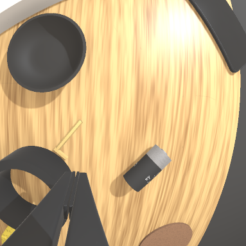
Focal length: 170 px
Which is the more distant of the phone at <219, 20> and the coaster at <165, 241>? The coaster.
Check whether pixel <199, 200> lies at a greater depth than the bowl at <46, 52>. Yes.
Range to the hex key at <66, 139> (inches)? 6.8 in.
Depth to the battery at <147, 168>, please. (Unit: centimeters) 17.0 cm.
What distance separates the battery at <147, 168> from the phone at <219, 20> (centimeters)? 21.4 cm.
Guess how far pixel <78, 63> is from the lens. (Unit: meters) 0.152 m.
